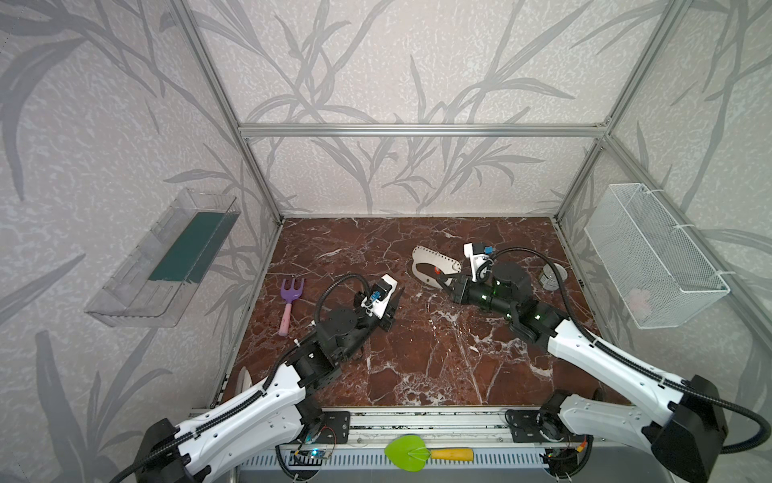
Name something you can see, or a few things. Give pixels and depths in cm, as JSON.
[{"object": "purple pink toy rake", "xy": [293, 293], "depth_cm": 99.2}, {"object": "aluminium front rail frame", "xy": [362, 425], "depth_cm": 76.8}]
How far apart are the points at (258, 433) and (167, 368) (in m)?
0.335
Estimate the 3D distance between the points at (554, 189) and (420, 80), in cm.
69.3
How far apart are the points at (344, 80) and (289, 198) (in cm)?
53.3
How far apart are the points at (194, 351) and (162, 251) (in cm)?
29.2
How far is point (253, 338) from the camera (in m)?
0.908
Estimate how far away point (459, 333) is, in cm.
92.2
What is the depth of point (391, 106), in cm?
93.0
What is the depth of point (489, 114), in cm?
94.9
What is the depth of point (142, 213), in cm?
64.1
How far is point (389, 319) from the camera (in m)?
0.617
